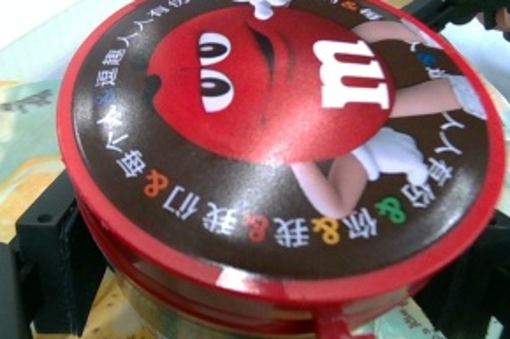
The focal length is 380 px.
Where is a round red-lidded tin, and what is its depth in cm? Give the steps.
Pixel: (282, 146)
Edge pixels: (69, 66), (469, 244)
Size in the image = sqrt((469 - 69)^2 + (244 - 66)^2) = 438 px
Actual size: about 7.0 cm
Distance from the camera = focal length * actual size / size in the image = 380 * 7.0 / 438 = 6.1 cm
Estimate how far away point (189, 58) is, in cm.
7.1
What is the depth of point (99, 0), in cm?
23.3
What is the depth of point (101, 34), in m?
0.07
